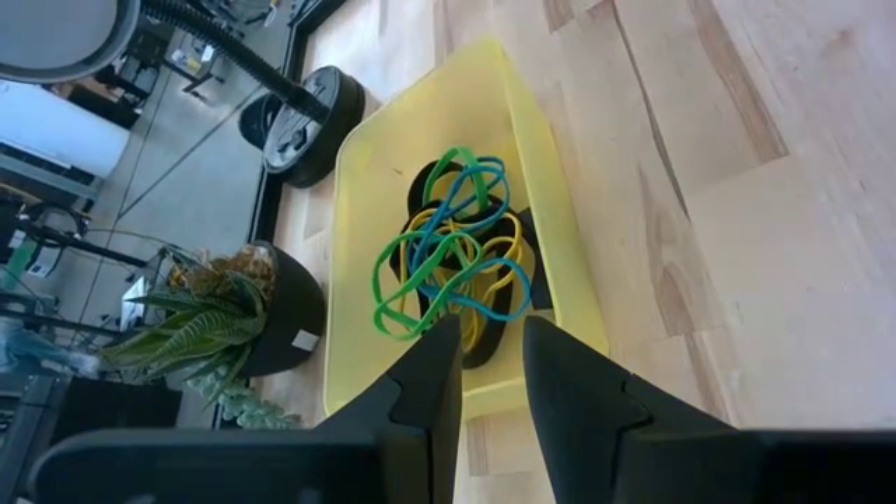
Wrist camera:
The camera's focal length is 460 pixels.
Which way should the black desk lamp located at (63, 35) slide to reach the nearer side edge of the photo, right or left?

left

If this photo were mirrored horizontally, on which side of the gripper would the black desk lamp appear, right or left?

right

